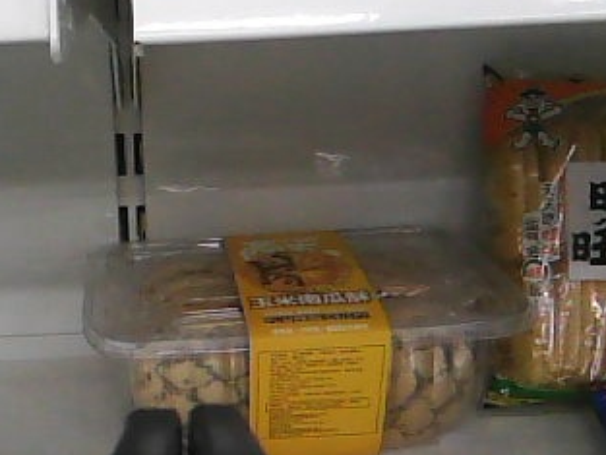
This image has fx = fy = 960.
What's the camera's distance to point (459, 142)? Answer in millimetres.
Around 638 millimetres.

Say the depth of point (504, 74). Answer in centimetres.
Looks like 62.4 centimetres.

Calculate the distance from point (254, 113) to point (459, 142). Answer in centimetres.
13.5 centimetres or so.

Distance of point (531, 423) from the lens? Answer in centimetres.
Depth: 58.7 centimetres.

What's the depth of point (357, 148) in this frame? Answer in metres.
It's about 0.631 metres away.

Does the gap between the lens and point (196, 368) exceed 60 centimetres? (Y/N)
N

